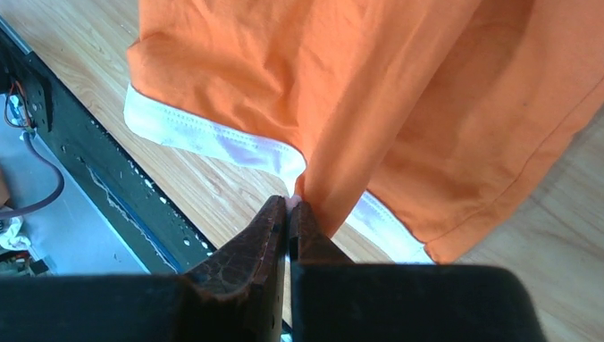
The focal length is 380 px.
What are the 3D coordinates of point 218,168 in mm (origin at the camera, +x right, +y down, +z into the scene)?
(-58, -2, 267)

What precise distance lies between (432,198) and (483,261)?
0.036m

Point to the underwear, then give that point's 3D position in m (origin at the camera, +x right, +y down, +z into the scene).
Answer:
(378,64), at (0.026, -0.036, 0.128)

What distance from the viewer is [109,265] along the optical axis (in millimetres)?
500

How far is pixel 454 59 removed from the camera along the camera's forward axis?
0.139m

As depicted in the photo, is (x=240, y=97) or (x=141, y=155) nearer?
(x=240, y=97)

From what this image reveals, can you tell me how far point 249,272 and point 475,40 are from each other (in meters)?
0.112

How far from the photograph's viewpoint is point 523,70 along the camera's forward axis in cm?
12.7

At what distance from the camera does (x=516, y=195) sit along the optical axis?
14.3 cm

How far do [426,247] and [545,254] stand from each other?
45 mm

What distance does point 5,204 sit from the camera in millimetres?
758

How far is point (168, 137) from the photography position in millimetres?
208

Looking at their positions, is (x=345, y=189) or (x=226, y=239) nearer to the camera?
(x=345, y=189)

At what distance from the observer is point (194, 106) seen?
196 millimetres

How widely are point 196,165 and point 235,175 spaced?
0.146 feet

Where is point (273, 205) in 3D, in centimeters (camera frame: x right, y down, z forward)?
(-0.9, 1.2, 13.0)

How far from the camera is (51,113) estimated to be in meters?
0.438

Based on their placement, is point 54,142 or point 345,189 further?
point 54,142
